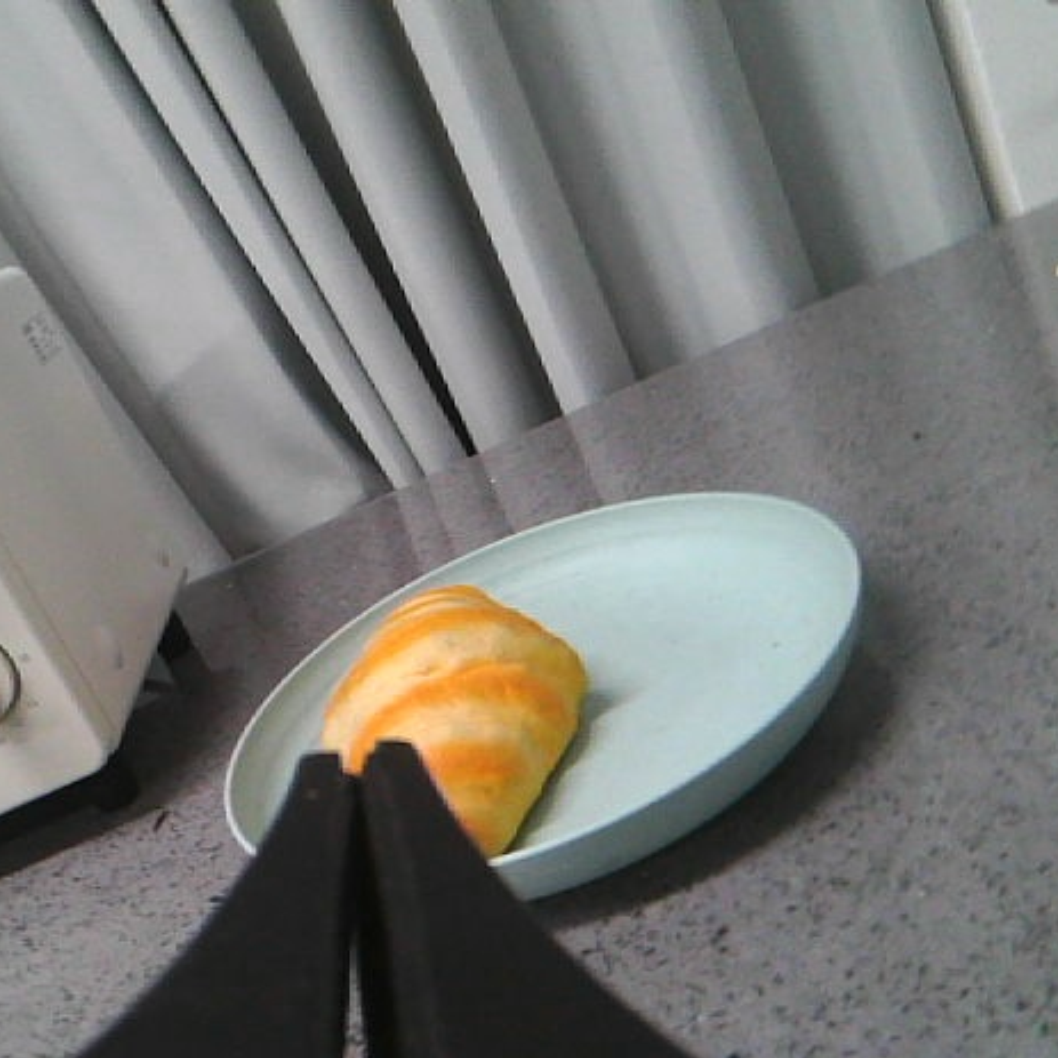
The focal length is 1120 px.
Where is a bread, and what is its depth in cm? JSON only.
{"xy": [460, 716], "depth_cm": 30.0}
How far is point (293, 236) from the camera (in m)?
0.63
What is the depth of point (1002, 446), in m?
0.38
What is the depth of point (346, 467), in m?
0.69
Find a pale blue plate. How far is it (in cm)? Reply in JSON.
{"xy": [723, 620], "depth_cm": 35.0}
